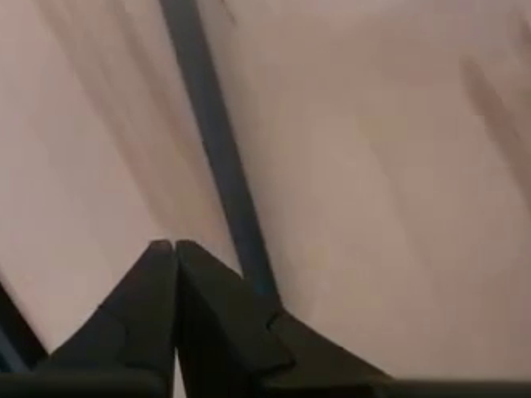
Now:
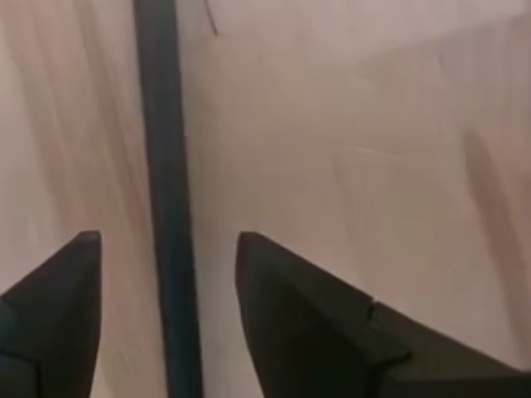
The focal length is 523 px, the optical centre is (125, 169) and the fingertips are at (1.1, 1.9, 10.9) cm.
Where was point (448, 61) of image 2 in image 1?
[437, 8]
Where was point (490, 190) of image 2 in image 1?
[491, 102]
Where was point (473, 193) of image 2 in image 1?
[477, 109]
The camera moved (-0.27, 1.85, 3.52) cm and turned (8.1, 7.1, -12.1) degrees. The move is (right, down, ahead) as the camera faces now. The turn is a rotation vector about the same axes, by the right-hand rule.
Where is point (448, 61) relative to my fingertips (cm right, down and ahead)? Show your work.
Same point in image 1: (437, 8)
Lens distortion: small
With the camera's turn undone = (437, 8) rotated by (-8.1, -7.1, 12.1) degrees = (366, 149)
Disparity in y = 149 - 61 = 88 px
Pixels from centre = 149 - 169 = -20 px
Depth = (focal length · move down - pixels from centre · move ahead) / disparity = (523 · 1.85 - (-20) · 3.52) / 88 = (967.55 - (-70.4)) / 88 = 1037.95 / 88 = 11.8 cm
Right of the camera = (x - centre x) · depth / focal length = (448 - 125) · 11.8 / 523 = 7.3 cm
Down from the camera = (y - centre y) · depth / focal length = (61 - 169) · 11.8 / 523 = -2.4 cm
Offset = (right, down, depth) - fingertips = (7.3, -2.4, 11.8) - (1.1, 1.9, 10.9) = (6.2, -4.3, 0.9) cm
Would closing now pinch that exact spot? no
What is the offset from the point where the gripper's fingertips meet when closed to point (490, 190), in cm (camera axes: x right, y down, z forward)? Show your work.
Same point in image 1: (491, 102)
Lens distortion: small
With the camera's turn undone = (491, 102) rotated by (-8.1, -7.1, 12.1) degrees = (401, 244)
Disparity in x = 401 - 490 = -89 px
Pixels from centre = 401 - 125 = 276 px
Depth = (focal length · move right - pixels from centre · move ahead) / disparity = (523 · (-0.27) - 276 · 3.52) / (-89) = (-141.21 - 971.52) / (-89) = -1112.73 / (-89) = 12.5 cm
Right of the camera = (x - centre x) · depth / focal length = (490 - 125) · 12.5 / 523 = 8.7 cm
Down from the camera = (y - centre y) · depth / focal length = (190 - 169) · 12.5 / 523 = 0.5 cm
Offset = (right, down, depth) - fingertips = (8.7, 0.5, 12.5) - (1.1, 1.9, 10.9) = (7.6, -1.4, 1.6) cm
Would closing now pinch that exact spot? no
